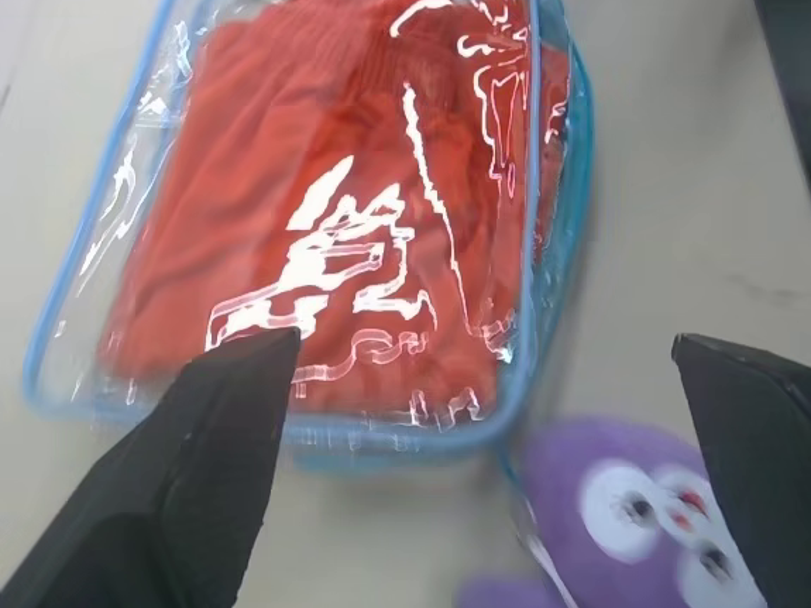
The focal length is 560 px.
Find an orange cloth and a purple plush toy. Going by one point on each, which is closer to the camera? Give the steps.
Orange cloth: pixel (343, 196), depth ≈ 21.6 cm
Purple plush toy: pixel (631, 528), depth ≈ 16.6 cm
Depths: 16.6 < 21.6
Answer: purple plush toy
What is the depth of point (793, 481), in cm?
7.0
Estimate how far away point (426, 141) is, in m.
0.223
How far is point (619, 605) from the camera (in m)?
0.161
